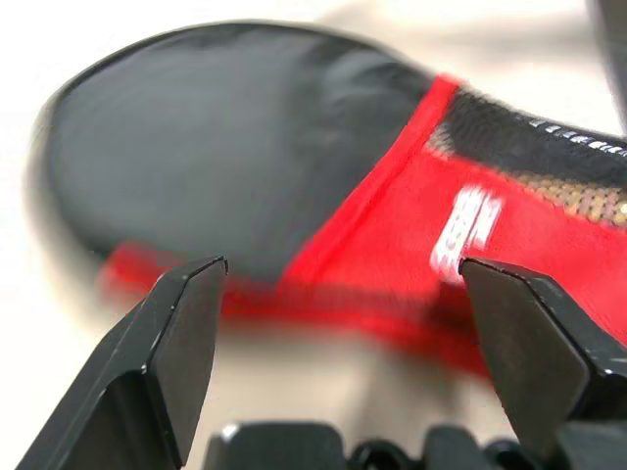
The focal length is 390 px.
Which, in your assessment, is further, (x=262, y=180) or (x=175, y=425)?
(x=262, y=180)

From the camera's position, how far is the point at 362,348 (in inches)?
4.48

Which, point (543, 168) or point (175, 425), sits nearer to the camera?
point (175, 425)

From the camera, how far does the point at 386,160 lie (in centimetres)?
14.4

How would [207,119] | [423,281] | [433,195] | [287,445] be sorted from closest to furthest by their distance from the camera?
[287,445] < [423,281] < [433,195] < [207,119]

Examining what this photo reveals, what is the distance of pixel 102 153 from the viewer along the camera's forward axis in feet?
0.53

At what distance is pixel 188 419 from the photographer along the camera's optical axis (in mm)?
72

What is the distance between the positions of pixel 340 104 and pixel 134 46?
130 mm

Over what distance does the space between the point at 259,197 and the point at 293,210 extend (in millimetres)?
16

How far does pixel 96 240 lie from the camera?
0.448 ft

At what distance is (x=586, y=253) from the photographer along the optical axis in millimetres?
108

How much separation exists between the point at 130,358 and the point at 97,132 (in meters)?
0.14

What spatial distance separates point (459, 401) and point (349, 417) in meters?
0.03

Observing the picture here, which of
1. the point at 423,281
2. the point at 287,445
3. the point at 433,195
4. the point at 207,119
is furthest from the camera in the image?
the point at 207,119

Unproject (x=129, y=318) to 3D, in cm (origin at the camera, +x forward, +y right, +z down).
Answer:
(6.8, -3.2, 1.4)

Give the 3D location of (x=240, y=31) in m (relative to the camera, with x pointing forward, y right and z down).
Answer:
(0.229, -0.042, -0.125)

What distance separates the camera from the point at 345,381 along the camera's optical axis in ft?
0.35

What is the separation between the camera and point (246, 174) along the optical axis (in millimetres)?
154

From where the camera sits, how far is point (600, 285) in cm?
10.1

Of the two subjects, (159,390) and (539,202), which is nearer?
(159,390)

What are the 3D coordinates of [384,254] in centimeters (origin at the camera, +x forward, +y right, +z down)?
(11.9, 2.3, 0.5)

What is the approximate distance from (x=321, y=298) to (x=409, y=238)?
0.03 metres
